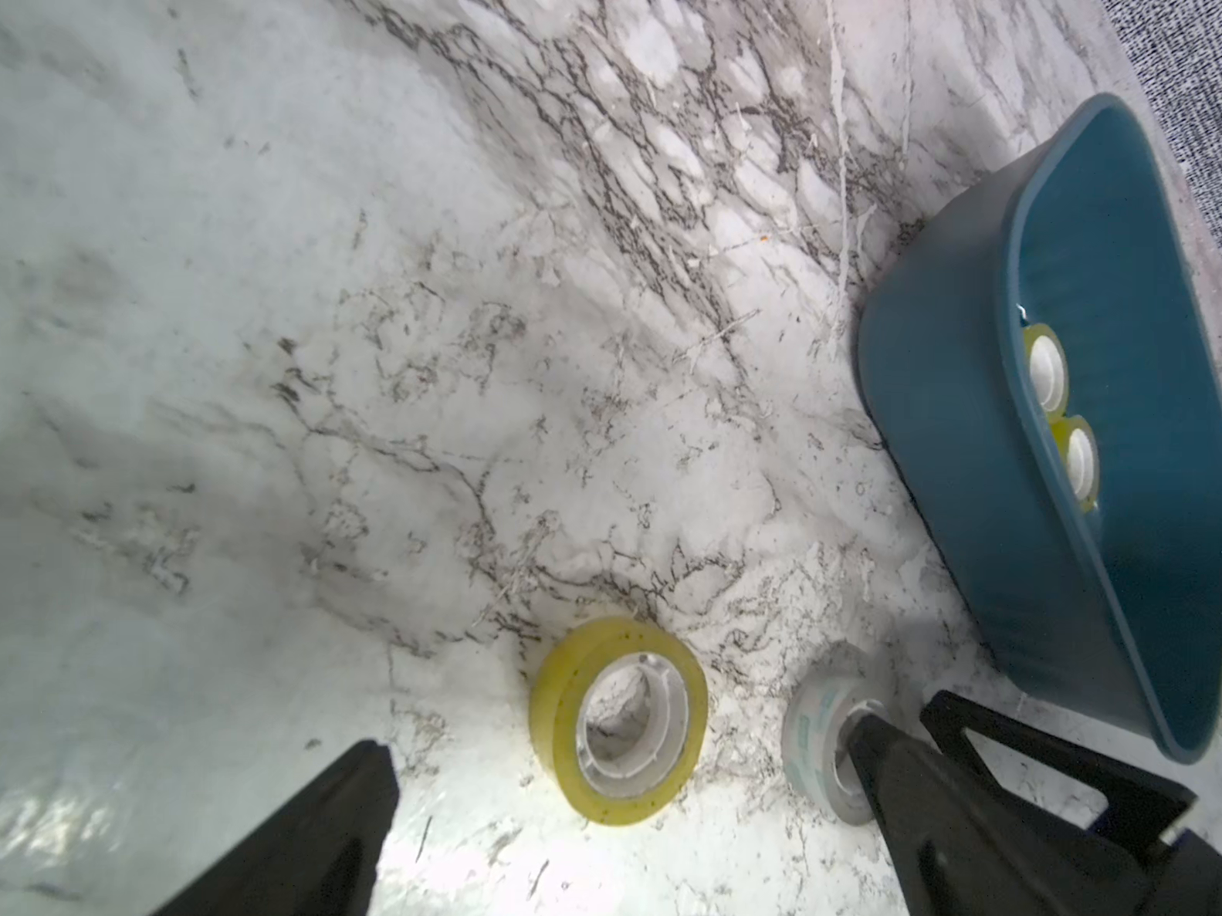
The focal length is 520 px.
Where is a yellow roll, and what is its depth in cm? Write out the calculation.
Location: (616, 789)
Opposite edges: (567, 636), (676, 794)
Size in pixels = √((676 − 567)² + (794 − 636)²) = 192 px
True size ≈ 5.1 cm
Depth = focal length × true size ÷ size in pixels = 520 × 5.1 ÷ 192 = 13.8 cm
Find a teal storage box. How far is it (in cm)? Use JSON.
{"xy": [1100, 596], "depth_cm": 17.5}
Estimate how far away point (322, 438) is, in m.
0.119
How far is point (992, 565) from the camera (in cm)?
20.8
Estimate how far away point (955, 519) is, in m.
0.209
